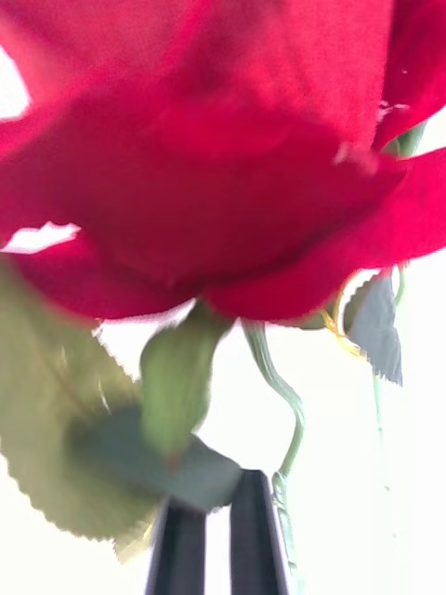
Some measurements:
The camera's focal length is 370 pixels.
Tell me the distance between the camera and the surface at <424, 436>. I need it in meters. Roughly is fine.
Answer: 0.18 meters
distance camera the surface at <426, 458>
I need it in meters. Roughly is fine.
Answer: 0.18 meters
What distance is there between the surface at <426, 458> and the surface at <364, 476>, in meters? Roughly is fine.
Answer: 0.04 meters
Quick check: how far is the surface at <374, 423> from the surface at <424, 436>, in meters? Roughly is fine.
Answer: 0.03 meters
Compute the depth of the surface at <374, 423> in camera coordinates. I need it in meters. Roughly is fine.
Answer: 0.16 meters
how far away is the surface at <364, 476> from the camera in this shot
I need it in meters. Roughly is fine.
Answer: 0.17 meters
